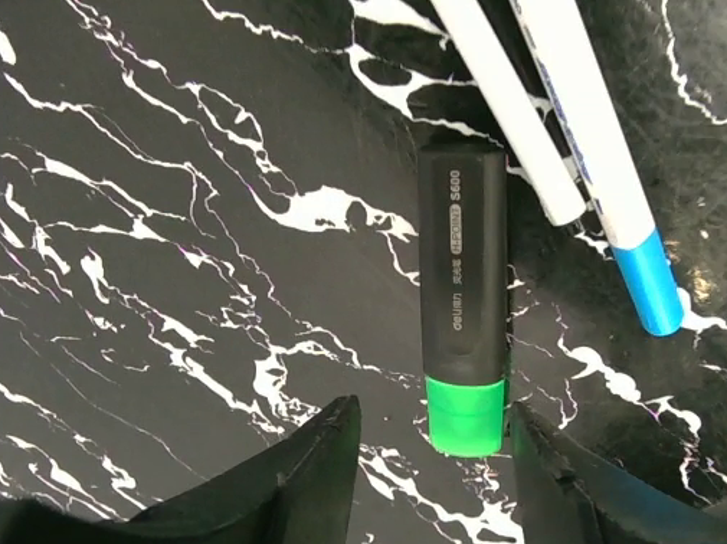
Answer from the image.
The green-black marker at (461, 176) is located 0.062 meters from the end effector's fingertips.
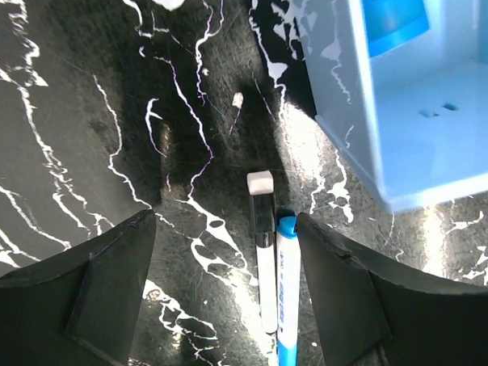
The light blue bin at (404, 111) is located 0.085 meters from the end effector's fingertips.
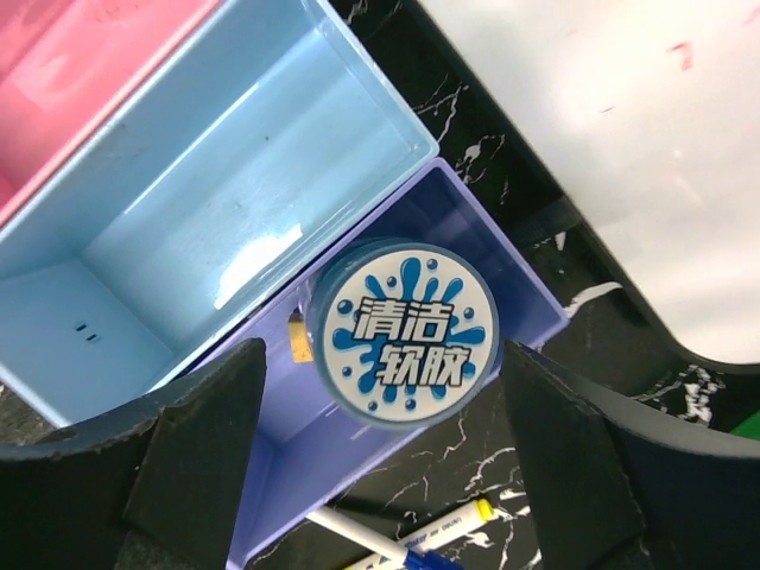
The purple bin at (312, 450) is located 0.095 meters from the end effector's fingertips.
